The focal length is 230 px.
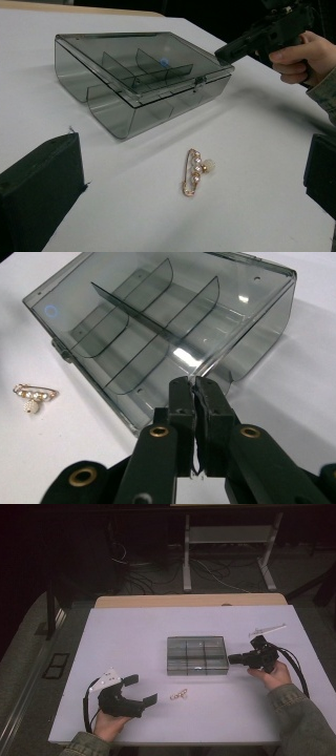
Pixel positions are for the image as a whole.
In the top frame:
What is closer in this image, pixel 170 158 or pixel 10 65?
pixel 170 158

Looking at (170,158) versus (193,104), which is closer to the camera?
(170,158)

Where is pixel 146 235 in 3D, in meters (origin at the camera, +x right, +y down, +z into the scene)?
(-0.015, 0.076, 0.157)

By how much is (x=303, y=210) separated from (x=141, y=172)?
16.7 cm

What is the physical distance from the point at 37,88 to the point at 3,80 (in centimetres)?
3.1

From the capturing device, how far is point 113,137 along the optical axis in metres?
0.217

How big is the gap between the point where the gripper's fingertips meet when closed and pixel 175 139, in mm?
129

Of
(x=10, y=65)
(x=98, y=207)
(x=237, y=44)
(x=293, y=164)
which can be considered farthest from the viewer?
(x=237, y=44)

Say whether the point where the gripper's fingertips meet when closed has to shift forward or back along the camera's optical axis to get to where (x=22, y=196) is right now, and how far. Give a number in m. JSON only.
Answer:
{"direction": "back", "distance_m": 0.058}

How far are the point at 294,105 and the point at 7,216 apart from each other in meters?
0.468

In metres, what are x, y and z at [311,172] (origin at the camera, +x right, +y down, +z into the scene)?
(0.053, 0.017, 0.083)

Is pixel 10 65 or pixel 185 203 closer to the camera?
pixel 185 203

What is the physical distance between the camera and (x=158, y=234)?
0.160 m

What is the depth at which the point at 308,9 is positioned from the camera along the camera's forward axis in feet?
0.930

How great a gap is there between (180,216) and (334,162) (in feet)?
0.415

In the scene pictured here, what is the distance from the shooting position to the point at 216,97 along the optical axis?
34.9cm

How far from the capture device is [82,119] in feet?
0.728

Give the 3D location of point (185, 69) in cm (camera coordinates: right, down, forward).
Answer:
(2.6, -8.3, 33.6)

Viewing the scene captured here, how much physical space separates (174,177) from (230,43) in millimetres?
212

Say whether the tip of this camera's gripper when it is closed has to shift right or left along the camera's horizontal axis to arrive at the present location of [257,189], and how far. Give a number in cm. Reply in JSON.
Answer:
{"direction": "right", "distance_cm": 7.7}

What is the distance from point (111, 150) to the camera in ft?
0.671

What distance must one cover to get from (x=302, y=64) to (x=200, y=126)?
7.53 inches

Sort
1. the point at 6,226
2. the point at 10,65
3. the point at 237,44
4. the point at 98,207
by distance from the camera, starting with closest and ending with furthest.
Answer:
1. the point at 6,226
2. the point at 98,207
3. the point at 10,65
4. the point at 237,44

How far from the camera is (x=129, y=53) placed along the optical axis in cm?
31.6

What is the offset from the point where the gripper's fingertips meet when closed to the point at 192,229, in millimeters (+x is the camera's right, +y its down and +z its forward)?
(6, 71, 58)

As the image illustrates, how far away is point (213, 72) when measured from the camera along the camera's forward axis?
0.908 feet

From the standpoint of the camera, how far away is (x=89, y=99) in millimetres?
225
